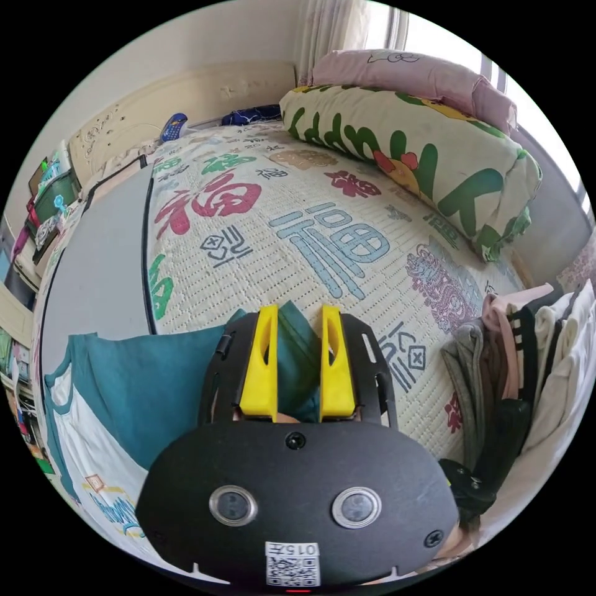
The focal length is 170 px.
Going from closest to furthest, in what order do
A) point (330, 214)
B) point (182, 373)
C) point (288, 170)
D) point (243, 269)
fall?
1. point (182, 373)
2. point (243, 269)
3. point (330, 214)
4. point (288, 170)

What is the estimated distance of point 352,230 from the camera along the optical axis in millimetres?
282

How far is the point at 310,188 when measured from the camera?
34.2cm

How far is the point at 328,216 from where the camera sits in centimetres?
29.5

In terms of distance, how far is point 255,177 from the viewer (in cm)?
35.4

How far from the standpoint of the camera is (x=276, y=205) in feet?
0.98

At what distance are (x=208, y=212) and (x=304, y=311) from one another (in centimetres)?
26.9

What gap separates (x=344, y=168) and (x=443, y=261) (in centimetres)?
39.1

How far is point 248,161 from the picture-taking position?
41.3 centimetres

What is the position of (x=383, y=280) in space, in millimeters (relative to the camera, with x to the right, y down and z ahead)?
(119, -33, 238)

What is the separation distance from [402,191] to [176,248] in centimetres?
58.4

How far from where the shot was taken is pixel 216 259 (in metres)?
0.23

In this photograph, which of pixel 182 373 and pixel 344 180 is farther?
pixel 344 180

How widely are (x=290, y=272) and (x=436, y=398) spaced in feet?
0.85

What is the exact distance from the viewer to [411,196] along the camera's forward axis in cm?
39.7

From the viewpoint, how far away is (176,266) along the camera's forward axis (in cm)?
21.9

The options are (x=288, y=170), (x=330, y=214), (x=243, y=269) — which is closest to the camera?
(x=243, y=269)

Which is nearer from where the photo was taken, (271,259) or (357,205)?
(271,259)

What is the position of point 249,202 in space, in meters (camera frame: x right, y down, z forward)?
(-0.102, -0.198, 0.299)

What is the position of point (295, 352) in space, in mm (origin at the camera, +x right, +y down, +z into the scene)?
(-7, 52, 181)

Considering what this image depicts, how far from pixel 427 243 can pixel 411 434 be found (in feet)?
1.14

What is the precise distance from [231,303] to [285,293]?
0.223ft

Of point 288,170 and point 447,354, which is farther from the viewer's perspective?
point 288,170
